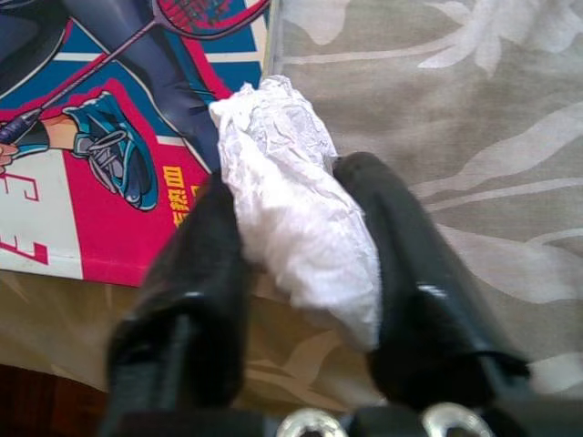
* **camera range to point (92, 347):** 15 cm
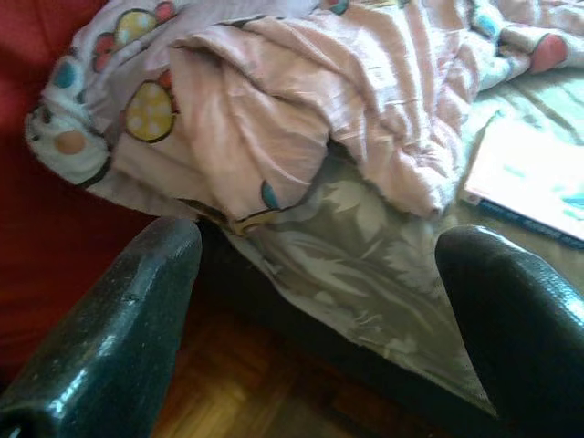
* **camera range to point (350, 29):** 43 cm
